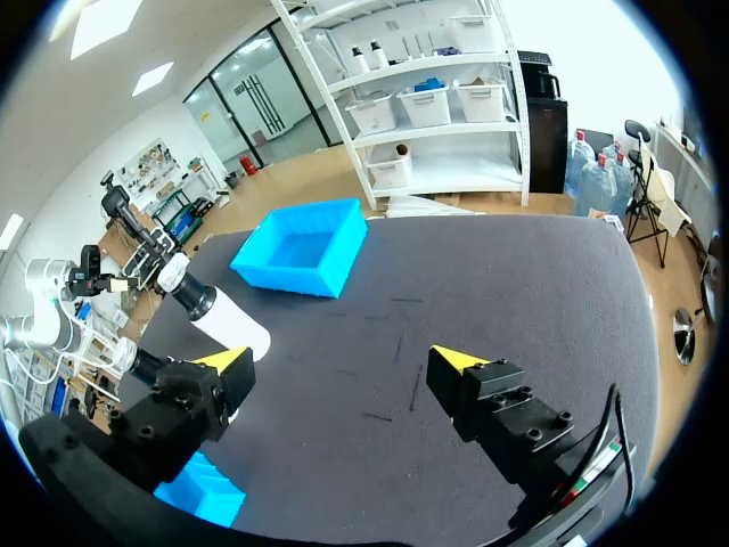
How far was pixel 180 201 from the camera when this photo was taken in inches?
131.27

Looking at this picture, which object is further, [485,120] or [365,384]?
[485,120]

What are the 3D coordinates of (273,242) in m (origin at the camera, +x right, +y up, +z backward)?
(-0.172, 0.055, -0.517)

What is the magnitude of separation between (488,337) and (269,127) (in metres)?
4.255

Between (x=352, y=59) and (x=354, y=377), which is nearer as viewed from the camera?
(x=354, y=377)

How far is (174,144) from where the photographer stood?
321.9cm

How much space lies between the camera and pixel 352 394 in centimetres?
26.4

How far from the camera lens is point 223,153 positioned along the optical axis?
13.071ft

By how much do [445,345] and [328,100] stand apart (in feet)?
4.921

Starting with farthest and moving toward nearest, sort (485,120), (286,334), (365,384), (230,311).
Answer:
(485,120)
(286,334)
(230,311)
(365,384)

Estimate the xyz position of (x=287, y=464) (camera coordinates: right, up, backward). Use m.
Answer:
(-0.079, -0.246, -0.217)

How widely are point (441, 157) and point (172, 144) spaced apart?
15.074ft

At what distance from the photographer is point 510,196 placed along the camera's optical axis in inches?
51.52

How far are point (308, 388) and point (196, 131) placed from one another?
5.344 metres

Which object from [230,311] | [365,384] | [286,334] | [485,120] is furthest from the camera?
[485,120]

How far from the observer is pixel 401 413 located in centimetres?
22.8

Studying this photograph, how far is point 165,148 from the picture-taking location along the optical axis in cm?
306.9

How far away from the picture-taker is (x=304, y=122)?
125.83 inches

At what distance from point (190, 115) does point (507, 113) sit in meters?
5.276

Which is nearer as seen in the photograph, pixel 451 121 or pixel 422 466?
pixel 422 466

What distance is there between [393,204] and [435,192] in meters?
0.299

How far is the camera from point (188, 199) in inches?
138.24

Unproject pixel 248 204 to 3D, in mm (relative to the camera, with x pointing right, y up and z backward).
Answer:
(-1434, 872, -3089)
